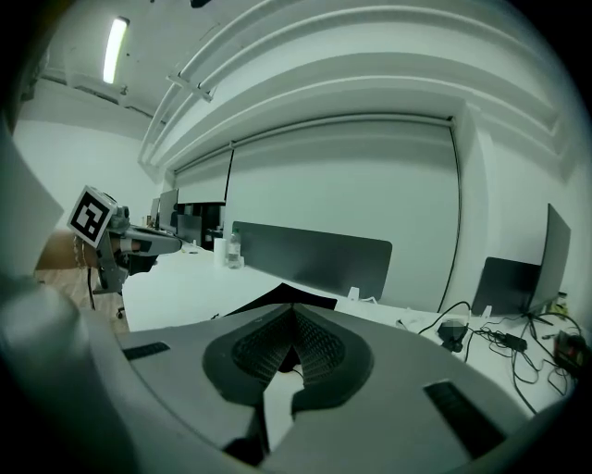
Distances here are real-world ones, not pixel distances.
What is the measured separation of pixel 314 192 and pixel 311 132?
1.428ft

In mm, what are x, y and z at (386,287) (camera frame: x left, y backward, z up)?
(-498, -677, -283)

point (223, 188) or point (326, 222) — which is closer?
point (326, 222)

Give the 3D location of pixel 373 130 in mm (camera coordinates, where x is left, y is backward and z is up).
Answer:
(-456, -656, 627)

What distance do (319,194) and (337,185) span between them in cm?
11.8

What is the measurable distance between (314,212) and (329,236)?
33.5 cm

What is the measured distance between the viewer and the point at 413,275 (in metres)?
0.607

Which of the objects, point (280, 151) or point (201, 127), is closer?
point (280, 151)

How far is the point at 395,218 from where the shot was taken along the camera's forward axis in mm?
645

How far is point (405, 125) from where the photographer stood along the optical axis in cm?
56.6

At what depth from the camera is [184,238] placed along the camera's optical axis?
45.10 inches

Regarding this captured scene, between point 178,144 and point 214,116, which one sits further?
point 178,144

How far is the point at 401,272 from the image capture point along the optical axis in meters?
0.637

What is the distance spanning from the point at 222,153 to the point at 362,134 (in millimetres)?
1359

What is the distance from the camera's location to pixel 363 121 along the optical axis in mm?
675

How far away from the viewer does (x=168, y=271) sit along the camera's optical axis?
1.741 feet

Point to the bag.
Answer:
[278, 301]

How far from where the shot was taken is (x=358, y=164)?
28.11 inches
